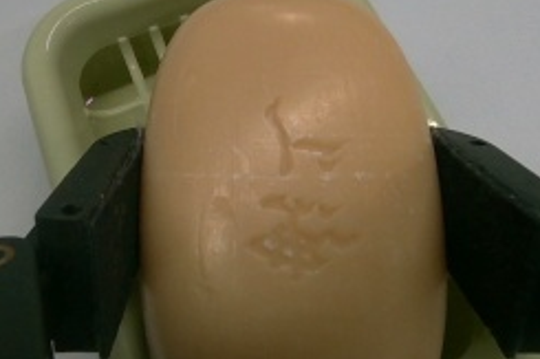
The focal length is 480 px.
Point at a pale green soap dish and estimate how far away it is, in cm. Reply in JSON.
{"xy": [98, 42], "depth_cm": 12.3}
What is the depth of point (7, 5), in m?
0.15
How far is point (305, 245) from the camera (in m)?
0.07
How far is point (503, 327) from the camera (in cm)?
7.2
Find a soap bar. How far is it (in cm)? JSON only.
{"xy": [296, 269], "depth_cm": 7.1}
